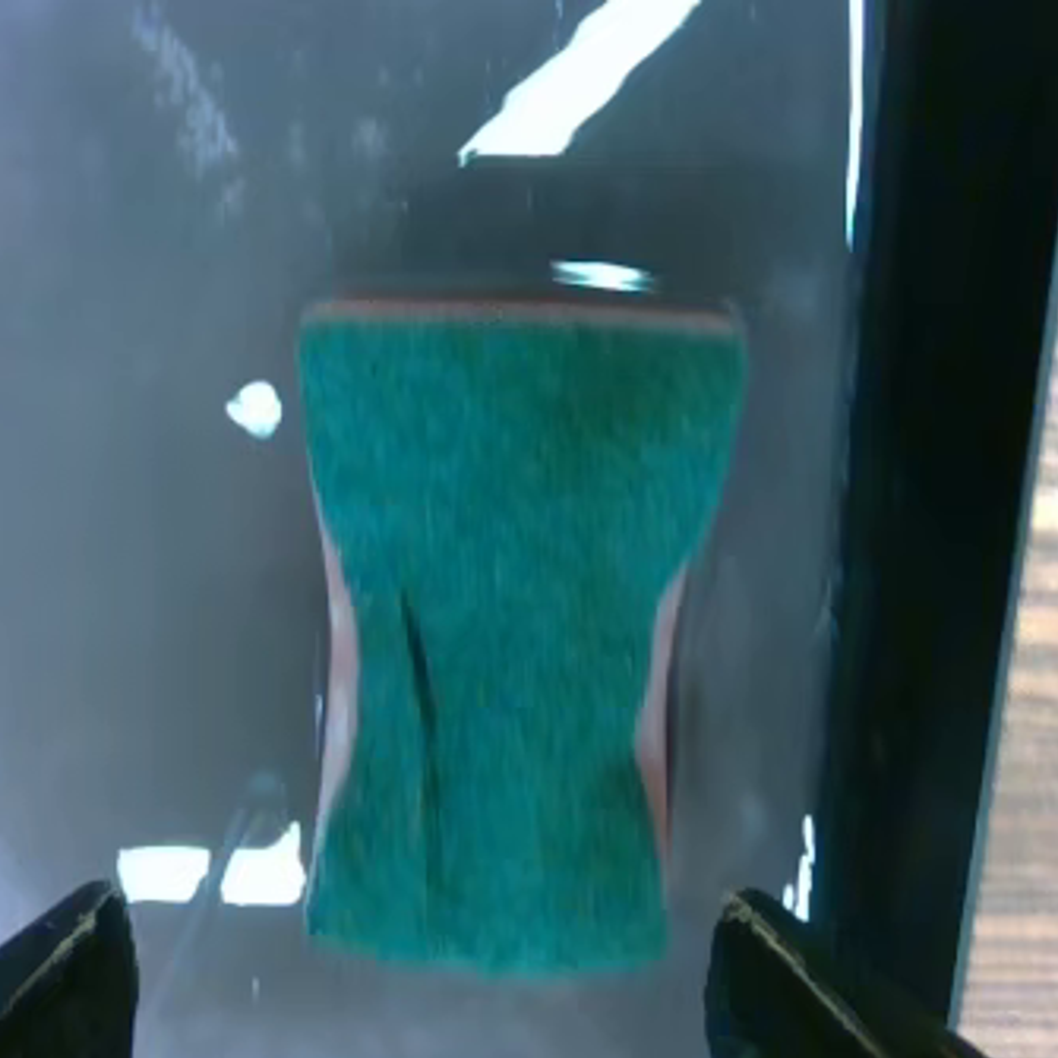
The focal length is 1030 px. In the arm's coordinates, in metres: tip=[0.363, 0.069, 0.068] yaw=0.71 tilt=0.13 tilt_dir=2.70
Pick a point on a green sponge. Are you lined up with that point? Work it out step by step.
Green sponge: at (522, 424)
Going straight down, the gripper lands at: (435, 726)
Gap right in the image: about 0.010 m
Gap up in the image: about 0.041 m
Image right, in the arm's axes = (cos(yaw), sin(yaw)) = (cos(0.71), sin(0.71)) = (0.758, 0.652)
Image up, in the arm's axes = (-sin(yaw), cos(yaw)) = (-0.652, 0.758)
Move = gap right * image right + gap up * image up = 0.010 * (0.758, 0.652) + 0.041 * (-0.652, 0.758) = (-0.019, 0.038) m
New position = tip + move = (0.363, 0.069) + (-0.019, 0.038) = (0.344, 0.107) m
Distance to move = sqrt((-0.019)^2 + 0.038^2) = 0.042 m
Lined up (within 0.02 m)? 0.042 >= 0.02, so no
